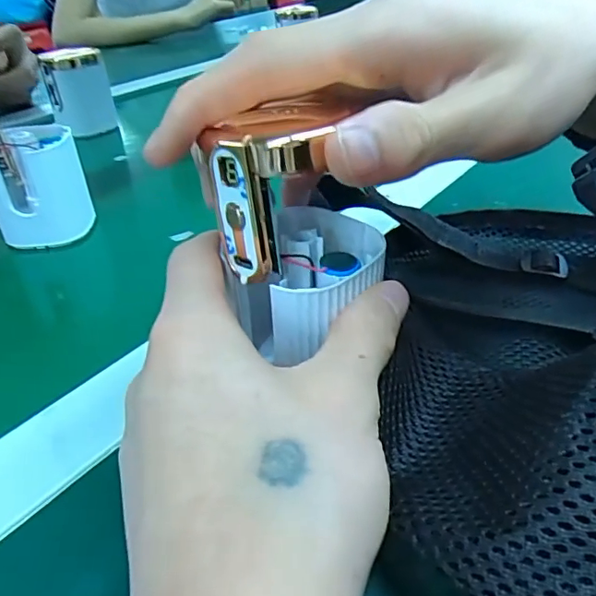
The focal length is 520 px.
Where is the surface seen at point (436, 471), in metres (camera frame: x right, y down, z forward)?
(0.043, 0.054, 0.162)

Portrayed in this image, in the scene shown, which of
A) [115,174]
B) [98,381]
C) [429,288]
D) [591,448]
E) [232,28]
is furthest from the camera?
[232,28]

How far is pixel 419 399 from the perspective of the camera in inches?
7.72

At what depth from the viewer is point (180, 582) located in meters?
0.101

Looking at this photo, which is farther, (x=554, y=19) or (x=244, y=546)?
(x=554, y=19)

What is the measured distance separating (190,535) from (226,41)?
1034 mm

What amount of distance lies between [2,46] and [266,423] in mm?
588

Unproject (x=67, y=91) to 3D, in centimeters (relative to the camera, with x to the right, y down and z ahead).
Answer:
(-22.0, -19.7, 49.4)

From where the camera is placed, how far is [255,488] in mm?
108

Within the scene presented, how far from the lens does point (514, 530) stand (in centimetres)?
12.5

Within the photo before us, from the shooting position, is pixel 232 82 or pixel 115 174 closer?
pixel 232 82

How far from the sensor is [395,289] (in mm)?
185

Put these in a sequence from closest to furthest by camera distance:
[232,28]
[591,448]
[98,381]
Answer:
[591,448] → [98,381] → [232,28]

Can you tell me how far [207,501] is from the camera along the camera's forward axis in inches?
4.29

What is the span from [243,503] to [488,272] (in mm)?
199

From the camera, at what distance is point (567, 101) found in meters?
0.167

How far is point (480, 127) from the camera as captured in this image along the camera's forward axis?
0.157 metres

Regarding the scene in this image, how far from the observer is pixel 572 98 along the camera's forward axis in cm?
16.8

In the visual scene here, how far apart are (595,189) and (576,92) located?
0.191 ft

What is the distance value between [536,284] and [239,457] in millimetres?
198

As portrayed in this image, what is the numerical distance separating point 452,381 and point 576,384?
0.047 m

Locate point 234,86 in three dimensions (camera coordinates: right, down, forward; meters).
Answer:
(-0.019, -0.063, 0.155)

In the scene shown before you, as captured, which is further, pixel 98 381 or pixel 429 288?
pixel 429 288
